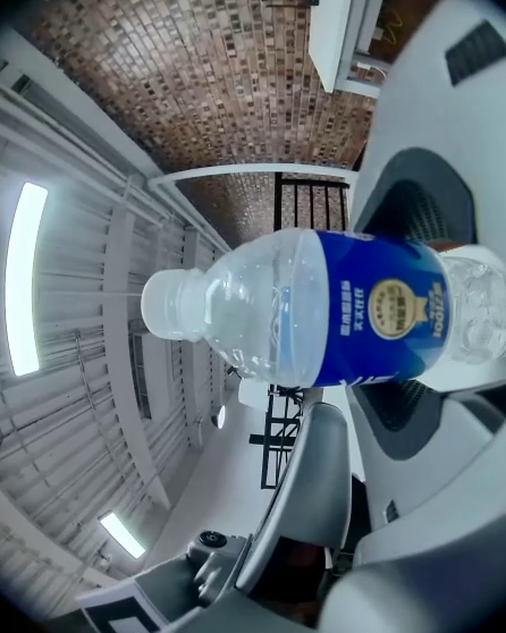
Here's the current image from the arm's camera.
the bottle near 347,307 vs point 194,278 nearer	The bottle near 347,307.
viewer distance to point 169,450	2.762 m.
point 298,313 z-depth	0.066 m.
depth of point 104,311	1.614 m.
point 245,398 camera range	0.914 m.
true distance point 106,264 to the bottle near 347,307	2.329 m.
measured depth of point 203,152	1.279 m.
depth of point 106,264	1.557 m.
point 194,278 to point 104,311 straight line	2.238 m.
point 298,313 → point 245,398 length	0.967 m.
